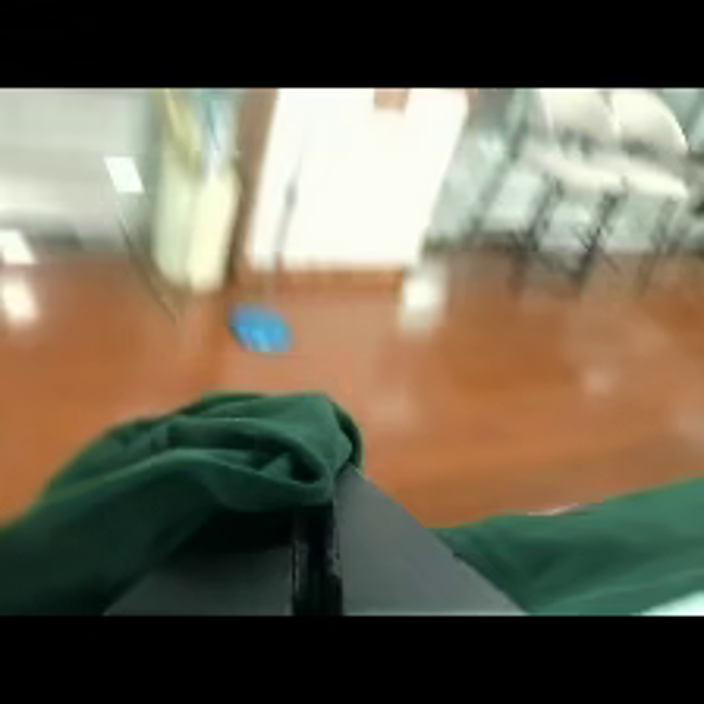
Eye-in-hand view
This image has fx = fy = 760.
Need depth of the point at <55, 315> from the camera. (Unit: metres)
2.29 metres
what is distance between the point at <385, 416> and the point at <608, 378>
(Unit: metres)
1.10 metres
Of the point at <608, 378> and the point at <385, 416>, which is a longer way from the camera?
the point at <608, 378>
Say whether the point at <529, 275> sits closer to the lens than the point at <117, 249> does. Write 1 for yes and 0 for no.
0
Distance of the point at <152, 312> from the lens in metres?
2.43 metres
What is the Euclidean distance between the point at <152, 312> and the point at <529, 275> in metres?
1.89 metres
